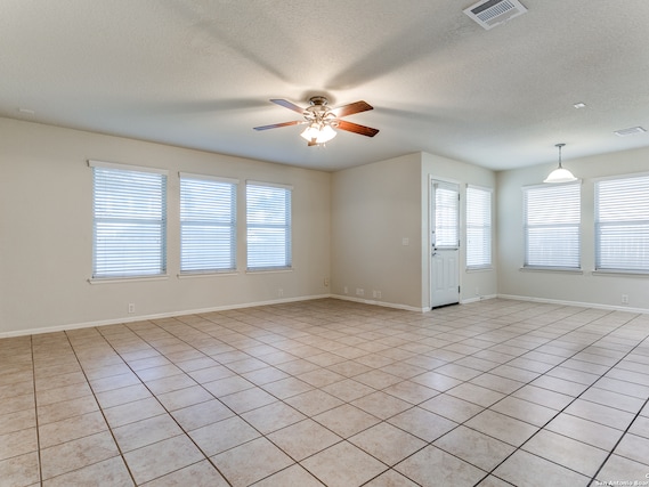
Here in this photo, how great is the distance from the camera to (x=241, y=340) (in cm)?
428

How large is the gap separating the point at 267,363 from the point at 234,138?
317 centimetres

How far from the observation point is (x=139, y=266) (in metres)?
5.30

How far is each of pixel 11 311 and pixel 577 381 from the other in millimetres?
5999

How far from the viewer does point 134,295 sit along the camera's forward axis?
5.24 m

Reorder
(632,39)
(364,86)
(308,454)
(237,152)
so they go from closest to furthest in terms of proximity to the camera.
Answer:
(308,454) < (632,39) < (364,86) < (237,152)

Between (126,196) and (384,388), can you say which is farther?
(126,196)

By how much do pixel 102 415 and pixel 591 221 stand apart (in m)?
7.24

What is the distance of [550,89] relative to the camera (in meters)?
3.48

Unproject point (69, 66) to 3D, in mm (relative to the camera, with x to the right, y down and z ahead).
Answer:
(-2152, -1490, 3104)

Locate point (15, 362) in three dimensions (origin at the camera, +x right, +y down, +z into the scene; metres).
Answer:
(-2.93, 1.12, 3.50)

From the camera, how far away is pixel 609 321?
5.22 metres

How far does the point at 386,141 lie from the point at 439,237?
6.66ft

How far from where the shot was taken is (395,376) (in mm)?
3109

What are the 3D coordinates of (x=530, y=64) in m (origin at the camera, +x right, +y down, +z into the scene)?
(1.70, -1.48, 3.00)

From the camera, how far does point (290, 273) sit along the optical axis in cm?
698

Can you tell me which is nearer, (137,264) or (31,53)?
(31,53)

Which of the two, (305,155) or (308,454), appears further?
(305,155)

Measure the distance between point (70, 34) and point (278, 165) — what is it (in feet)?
14.0

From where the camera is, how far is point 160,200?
5.47 metres

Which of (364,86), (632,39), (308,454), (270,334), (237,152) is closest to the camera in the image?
(308,454)

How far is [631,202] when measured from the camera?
18.9ft

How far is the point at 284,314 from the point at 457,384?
3.37 meters
